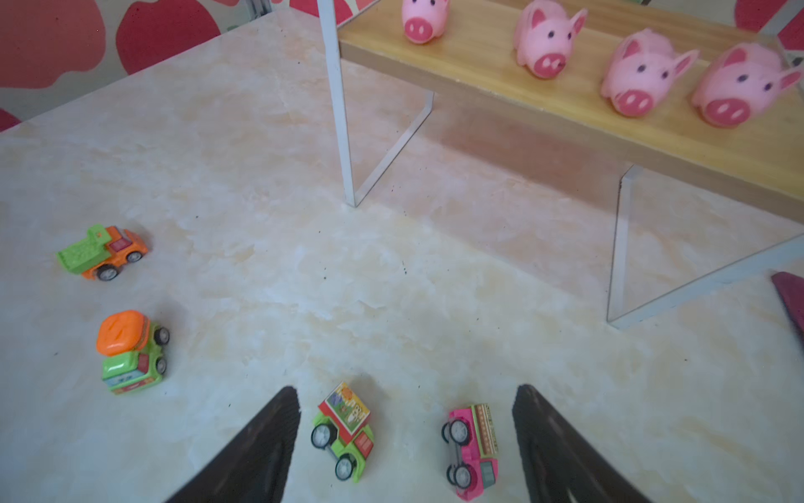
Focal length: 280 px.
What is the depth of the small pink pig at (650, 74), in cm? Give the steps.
Physical size ≈ 3.5 cm
Edge pixels: (617, 46), (669, 90)
Size in the image = sqrt((669 - 617)^2 + (90 - 46)^2) = 68 px
Distance from the camera = focal length * physical size / size in the image = 280 * 3.5 / 68 = 14.4 cm
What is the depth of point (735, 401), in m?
0.234
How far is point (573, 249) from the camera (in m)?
0.305
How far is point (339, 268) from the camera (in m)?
0.278
